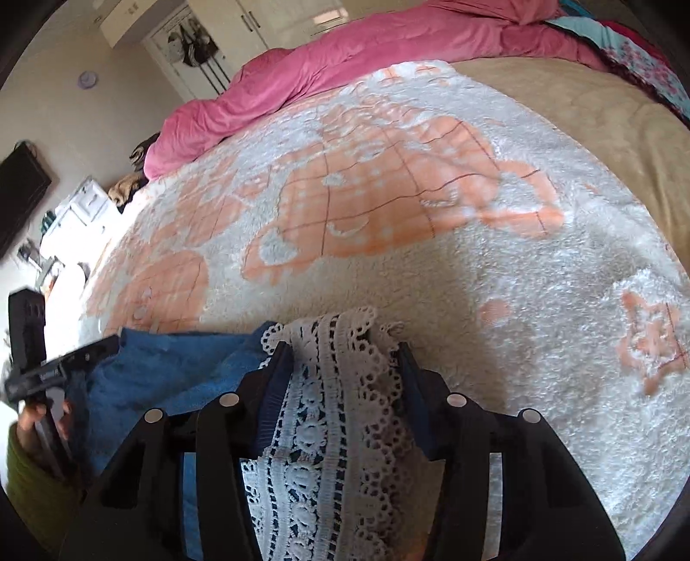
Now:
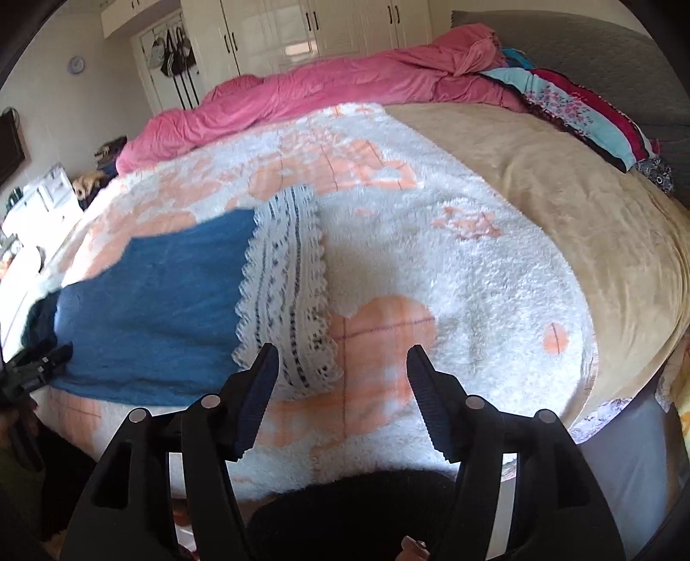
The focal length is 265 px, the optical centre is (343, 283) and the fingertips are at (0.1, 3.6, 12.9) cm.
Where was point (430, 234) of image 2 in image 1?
[615, 397]
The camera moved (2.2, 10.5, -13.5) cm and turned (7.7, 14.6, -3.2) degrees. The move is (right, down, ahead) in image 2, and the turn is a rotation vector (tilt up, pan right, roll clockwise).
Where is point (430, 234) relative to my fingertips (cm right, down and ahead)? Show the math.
In image 1: (615, 397)
Lens distortion: too large to triangulate
Depth by eye ≈ 21.5 cm
Right of the camera ≈ 7.5 cm
Down from the camera ≈ -4.2 cm
Offset = (right, down, depth) - fingertips = (7.5, -4.2, 21.5) - (0.1, 3.6, 12.9) = (7.4, -7.8, 8.6) cm
Between the fingers? no
